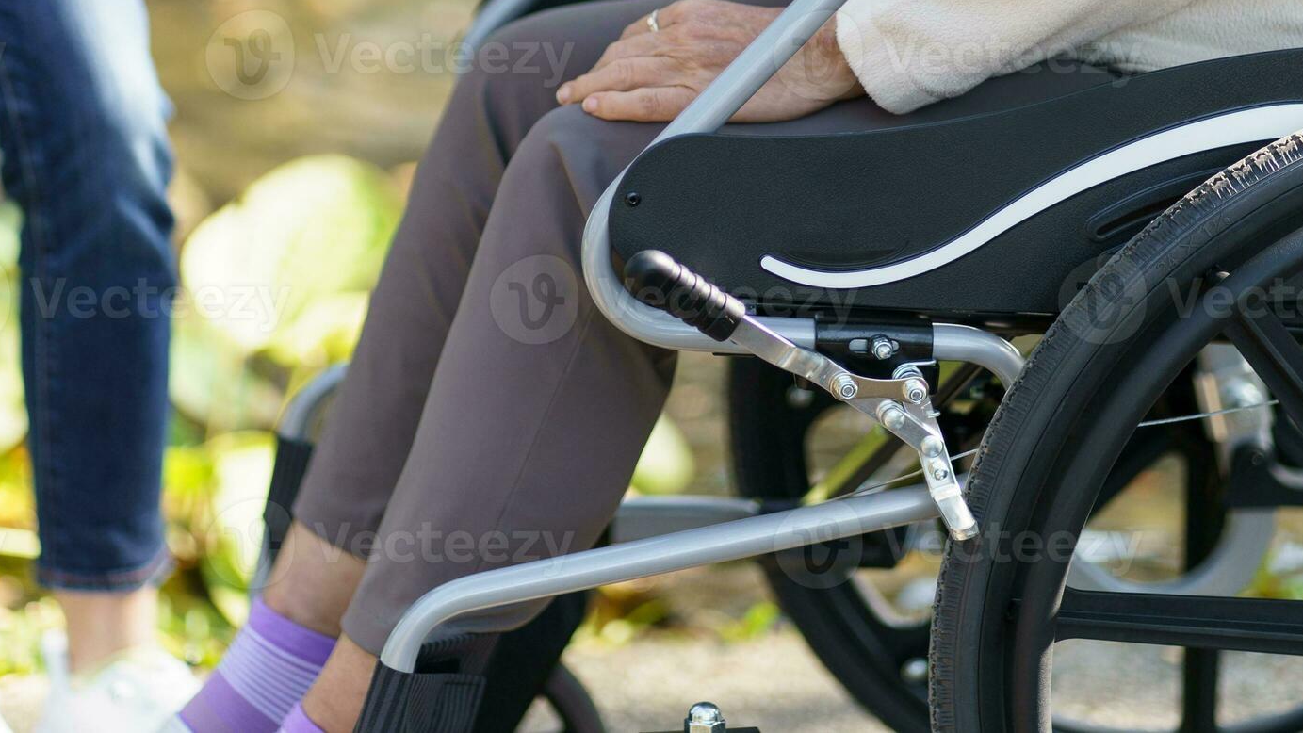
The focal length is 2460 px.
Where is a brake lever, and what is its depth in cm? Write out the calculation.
Position in the image: (815, 366)
Endpoints: (633, 259), (974, 518)
Size in pixels = √((974 - 633)² + (518 - 259)²) = 428 px
True size ≈ 22.1 cm
Depth = focal length · true size / size in pixels = 2460 · 22.1 / 428 = 127.0 cm
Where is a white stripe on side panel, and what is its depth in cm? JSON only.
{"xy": [1084, 179], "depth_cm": 129.6}
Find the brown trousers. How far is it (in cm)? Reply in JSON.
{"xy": [521, 321], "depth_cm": 136.7}
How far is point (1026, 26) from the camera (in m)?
1.321
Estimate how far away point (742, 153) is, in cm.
129.4
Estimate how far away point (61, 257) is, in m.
1.615
